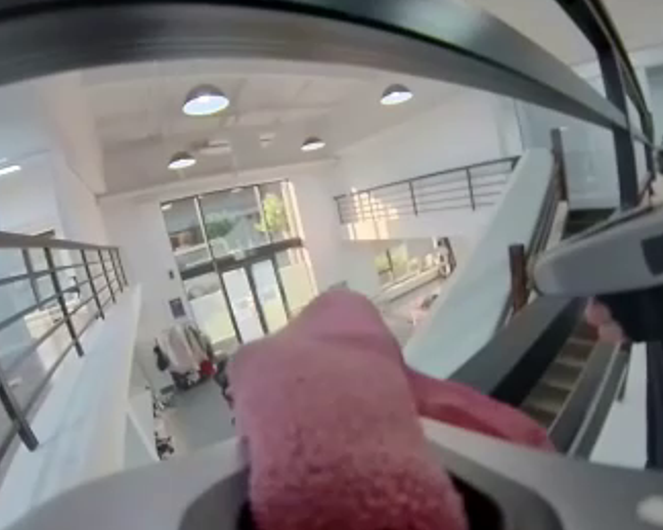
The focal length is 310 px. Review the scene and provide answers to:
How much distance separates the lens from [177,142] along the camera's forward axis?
595.5 centimetres

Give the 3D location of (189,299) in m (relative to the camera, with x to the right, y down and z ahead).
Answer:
(-3.278, 0.794, 6.778)

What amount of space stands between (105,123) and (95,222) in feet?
5.530

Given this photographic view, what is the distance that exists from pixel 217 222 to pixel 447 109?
5.592 m

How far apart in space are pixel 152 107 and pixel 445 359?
5.528 m

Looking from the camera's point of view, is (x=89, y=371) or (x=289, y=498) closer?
(x=289, y=498)

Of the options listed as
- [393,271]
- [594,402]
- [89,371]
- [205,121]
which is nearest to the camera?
[594,402]

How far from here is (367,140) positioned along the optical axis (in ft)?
23.009

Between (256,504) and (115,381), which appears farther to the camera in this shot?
(115,381)

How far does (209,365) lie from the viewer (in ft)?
21.992

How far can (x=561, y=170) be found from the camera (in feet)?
12.067

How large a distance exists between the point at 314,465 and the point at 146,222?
736.2 cm

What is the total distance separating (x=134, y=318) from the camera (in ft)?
12.765

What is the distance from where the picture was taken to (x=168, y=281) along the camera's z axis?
647.5 cm

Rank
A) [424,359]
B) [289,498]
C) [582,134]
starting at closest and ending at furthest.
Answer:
[289,498], [424,359], [582,134]

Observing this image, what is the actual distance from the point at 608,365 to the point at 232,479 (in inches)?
19.91

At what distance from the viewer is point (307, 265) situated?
802.2cm

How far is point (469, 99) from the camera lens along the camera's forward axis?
15.911ft

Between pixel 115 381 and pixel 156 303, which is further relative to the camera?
pixel 156 303

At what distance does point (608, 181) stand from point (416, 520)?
18.107ft

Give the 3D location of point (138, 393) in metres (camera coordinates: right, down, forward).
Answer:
(-2.548, 1.674, 3.535)

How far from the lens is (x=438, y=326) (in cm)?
253.5

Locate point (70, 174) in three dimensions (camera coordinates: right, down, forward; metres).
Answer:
(-3.526, -1.207, 3.419)
